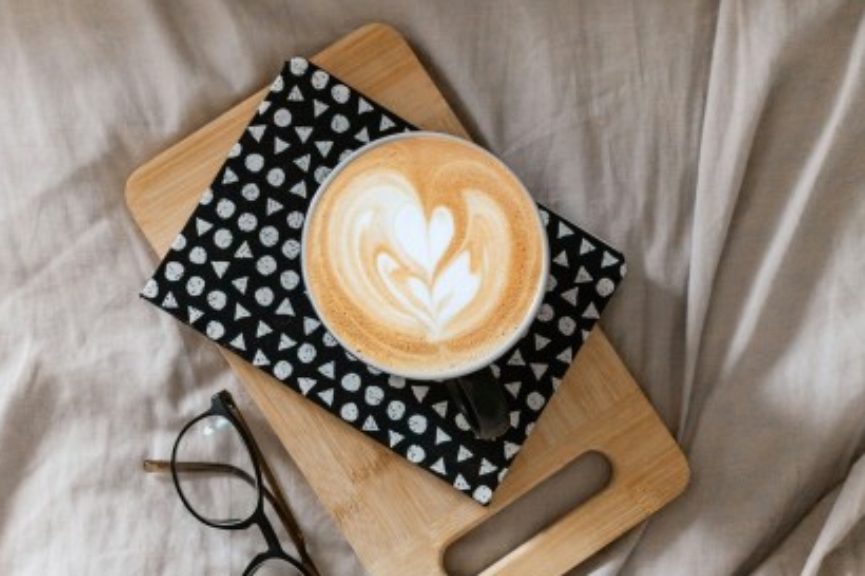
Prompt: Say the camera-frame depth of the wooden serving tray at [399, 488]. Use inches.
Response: 40.8 inches

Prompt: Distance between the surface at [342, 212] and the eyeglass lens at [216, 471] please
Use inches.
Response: 5.7 inches

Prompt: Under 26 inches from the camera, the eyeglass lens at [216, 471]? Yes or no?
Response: no

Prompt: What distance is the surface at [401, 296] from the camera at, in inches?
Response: 39.1 inches

